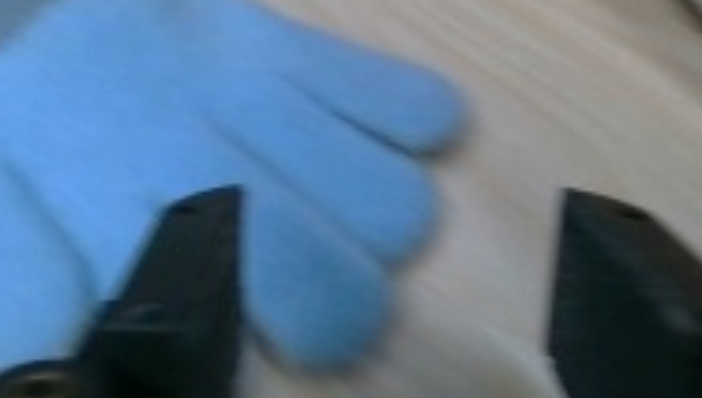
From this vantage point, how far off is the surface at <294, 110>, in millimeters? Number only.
140

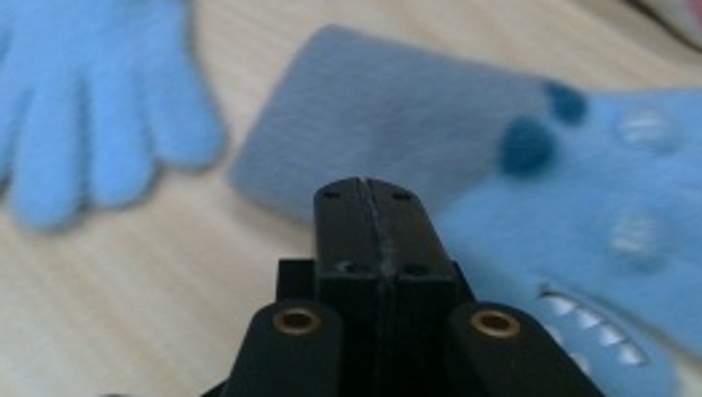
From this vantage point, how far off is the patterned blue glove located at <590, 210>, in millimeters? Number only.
137

